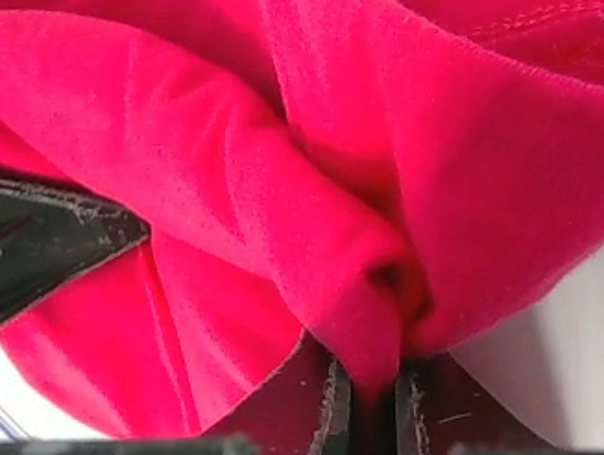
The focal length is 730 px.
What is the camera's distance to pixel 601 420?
17.6cm

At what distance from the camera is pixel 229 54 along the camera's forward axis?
172 millimetres

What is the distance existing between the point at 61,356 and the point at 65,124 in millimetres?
96

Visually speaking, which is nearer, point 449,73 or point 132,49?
point 449,73

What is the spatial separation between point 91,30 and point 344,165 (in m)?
0.076

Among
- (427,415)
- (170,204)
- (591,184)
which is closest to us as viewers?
(427,415)

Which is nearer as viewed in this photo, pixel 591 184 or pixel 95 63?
pixel 591 184

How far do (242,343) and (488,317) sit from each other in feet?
0.244

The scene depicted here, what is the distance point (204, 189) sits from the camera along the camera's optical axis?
15.1 cm

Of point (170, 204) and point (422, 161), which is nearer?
point (422, 161)

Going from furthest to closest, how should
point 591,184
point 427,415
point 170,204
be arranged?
point 170,204
point 591,184
point 427,415

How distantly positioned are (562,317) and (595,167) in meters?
0.068

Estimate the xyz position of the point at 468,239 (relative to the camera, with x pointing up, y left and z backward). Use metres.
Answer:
(-0.002, -0.027, -0.119)

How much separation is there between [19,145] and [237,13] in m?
0.082

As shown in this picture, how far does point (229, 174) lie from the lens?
0.145 meters

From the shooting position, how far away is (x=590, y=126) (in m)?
0.110

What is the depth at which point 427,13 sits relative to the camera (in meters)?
0.142

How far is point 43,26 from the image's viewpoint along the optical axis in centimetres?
17.6

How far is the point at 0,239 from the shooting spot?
22.5 cm

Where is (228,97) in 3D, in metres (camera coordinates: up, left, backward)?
(0.028, 0.015, -0.154)

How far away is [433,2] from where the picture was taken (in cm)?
14.1

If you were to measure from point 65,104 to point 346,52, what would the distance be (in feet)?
0.250

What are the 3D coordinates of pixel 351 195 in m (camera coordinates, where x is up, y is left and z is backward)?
(0.006, -0.009, -0.129)
